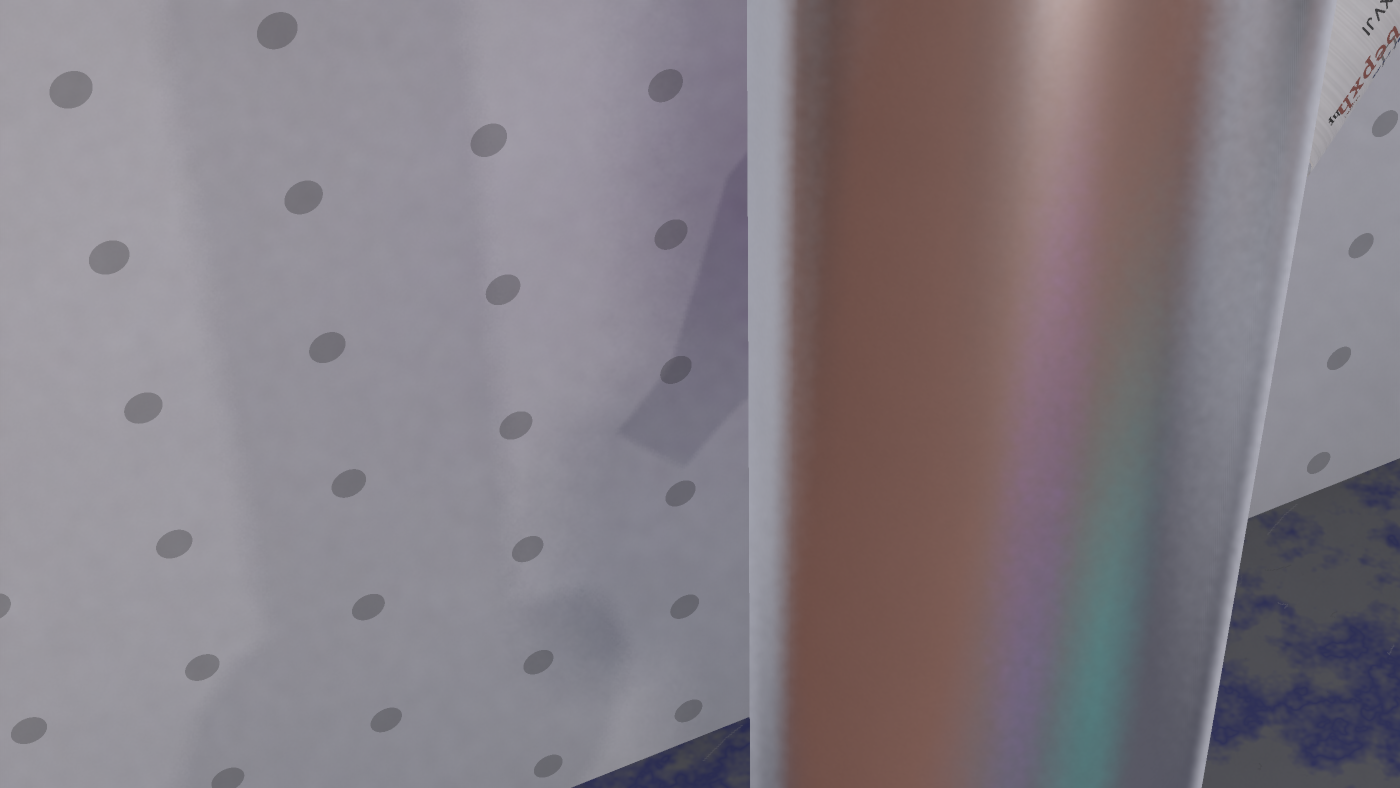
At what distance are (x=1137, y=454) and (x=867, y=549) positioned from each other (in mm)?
37

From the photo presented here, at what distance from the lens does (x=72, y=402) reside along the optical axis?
2.217 ft

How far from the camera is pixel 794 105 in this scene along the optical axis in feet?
0.961

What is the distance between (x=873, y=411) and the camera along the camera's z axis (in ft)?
1.019

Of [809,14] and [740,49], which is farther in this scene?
[740,49]

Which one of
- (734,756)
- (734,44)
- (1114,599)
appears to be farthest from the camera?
(734,756)

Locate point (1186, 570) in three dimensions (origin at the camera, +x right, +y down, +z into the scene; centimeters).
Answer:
(6.2, 2.2, 33.1)

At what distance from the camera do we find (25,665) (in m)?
0.725

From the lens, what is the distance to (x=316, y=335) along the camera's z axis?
70.0cm

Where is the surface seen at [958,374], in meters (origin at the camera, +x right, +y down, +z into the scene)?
(0.030, -0.002, 0.301)

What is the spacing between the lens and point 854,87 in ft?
0.930

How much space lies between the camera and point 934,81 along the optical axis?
276mm

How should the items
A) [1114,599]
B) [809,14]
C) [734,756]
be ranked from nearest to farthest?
1. [809,14]
2. [1114,599]
3. [734,756]

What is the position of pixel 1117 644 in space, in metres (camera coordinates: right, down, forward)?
(0.053, 0.032, 0.332)

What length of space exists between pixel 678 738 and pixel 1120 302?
606 millimetres

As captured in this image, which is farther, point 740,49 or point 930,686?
point 740,49

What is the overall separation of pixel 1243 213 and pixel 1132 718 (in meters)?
0.081

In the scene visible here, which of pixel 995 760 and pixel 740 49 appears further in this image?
pixel 740 49

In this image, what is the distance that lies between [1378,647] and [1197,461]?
2.048ft

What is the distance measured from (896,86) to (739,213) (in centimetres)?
46.5

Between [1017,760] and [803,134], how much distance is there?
3.83 inches

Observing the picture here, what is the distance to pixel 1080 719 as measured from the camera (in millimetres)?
340

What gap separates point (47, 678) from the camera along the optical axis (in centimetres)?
73.2
